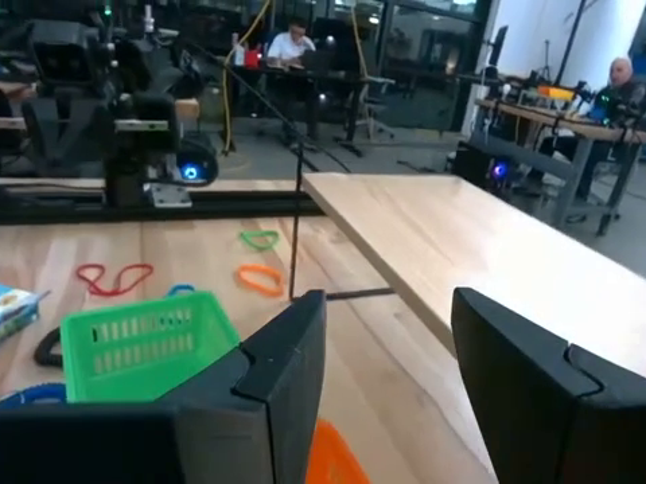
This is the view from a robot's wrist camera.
Prompt: would sliding the gripper to the right take it further from the orange tray at x=327, y=452? True or false?
Response: True.

Prompt: Toward which side of the frame must the green tray at x=139, y=347 be moved to get to the orange tray at x=327, y=452? Say left or right.
Response: right

Prompt: Which way in the image, up or down, should the robot move the green tray at x=139, y=347 to put it at the orange tray at x=327, y=452?
Response: down

Prompt: After a forward step of 40 cm, would the gripper's fingertips sit beyond the green tray at x=139, y=347? True or false?
Response: True.

